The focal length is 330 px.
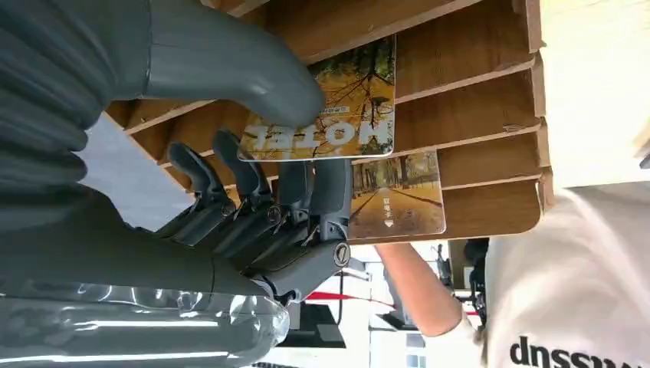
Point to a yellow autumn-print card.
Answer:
[330, 106]

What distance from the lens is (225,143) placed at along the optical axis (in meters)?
0.169
